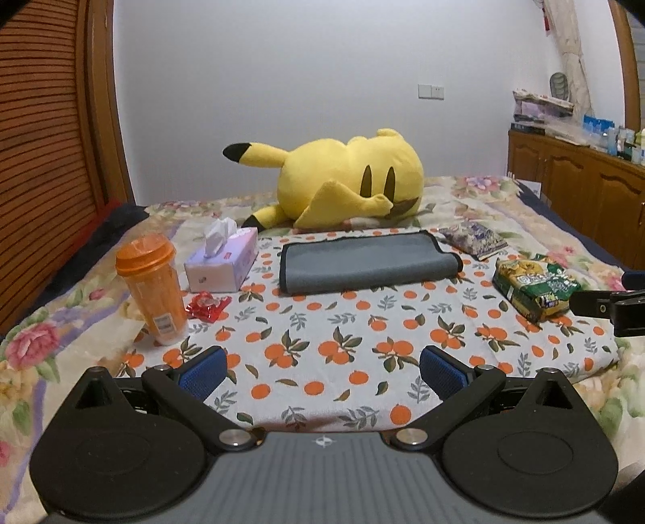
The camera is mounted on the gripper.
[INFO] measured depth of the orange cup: 32 centimeters
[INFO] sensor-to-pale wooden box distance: not in frame
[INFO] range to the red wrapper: 42 centimeters
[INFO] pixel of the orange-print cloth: [343, 343]
